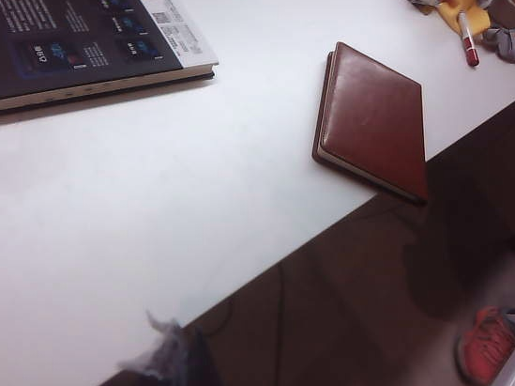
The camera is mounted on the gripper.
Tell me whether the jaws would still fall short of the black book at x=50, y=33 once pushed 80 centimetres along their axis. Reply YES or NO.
NO

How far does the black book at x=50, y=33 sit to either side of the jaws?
167 millimetres to the left

